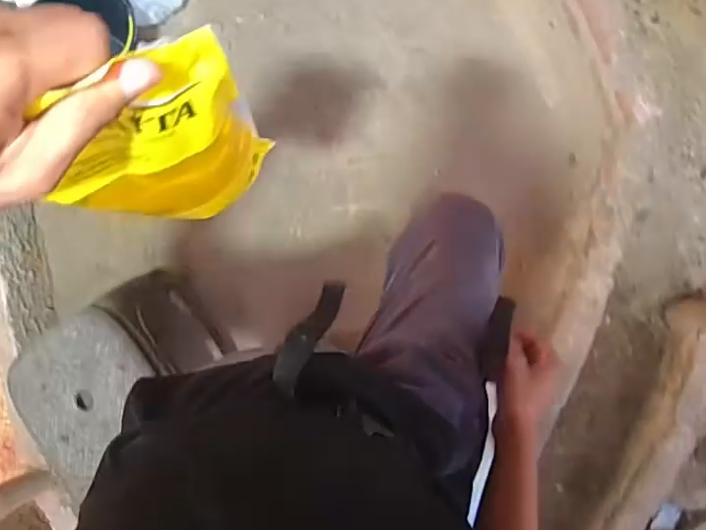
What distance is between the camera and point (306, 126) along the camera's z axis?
141.1 cm

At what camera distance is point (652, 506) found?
131.1 cm

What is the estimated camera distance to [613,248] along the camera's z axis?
4.145 ft

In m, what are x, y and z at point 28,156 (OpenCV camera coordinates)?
(-0.114, -0.036, 0.189)

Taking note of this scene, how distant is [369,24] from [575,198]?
2.210 ft

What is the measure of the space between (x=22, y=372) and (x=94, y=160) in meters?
0.863

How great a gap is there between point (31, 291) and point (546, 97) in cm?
135.5

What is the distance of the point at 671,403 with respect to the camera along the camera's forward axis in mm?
1304

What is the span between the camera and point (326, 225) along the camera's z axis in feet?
4.589

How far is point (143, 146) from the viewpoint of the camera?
255 mm

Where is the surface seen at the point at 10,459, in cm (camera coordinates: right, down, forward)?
(-88.4, 54.4, 136.3)

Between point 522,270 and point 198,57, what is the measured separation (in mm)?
1276

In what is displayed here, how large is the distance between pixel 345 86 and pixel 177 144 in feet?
3.996

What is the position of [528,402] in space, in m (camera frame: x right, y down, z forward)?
(0.175, 0.138, 0.575)

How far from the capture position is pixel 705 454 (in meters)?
1.317

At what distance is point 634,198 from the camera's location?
4.159 feet

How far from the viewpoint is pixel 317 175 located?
1423 millimetres
